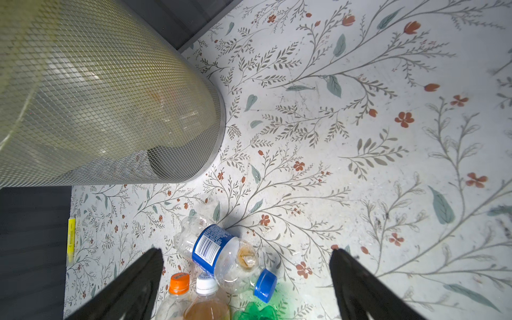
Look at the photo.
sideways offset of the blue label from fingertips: Left: 5cm
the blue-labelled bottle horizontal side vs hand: Left
